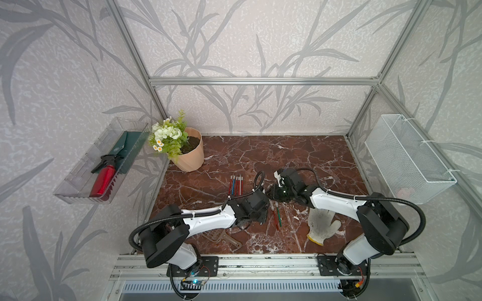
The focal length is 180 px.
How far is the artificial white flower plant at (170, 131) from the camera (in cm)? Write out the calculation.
Actual span ≈ 16.6 cm
Endpoints: (153, 124), (187, 138)
Span in pixels = sqrt((187 - 153)^2 + (138 - 124)^2) = 37 px
Distance = focal length * actual span / span in pixels = 180 * 16.6 / 37 = 80.8 cm
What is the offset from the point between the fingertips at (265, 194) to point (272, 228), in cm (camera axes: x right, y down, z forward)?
2.7, 14.8, -3.0
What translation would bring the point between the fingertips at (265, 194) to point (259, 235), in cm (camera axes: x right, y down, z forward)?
-3.3, 17.5, -4.9
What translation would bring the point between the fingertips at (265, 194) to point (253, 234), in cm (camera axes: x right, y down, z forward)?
-6.0, 17.0, -4.6
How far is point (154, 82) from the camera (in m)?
0.95
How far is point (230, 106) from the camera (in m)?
1.11
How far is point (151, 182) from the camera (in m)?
1.03
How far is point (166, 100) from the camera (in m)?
1.07
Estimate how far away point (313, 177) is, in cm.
102.6
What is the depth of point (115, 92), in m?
0.77
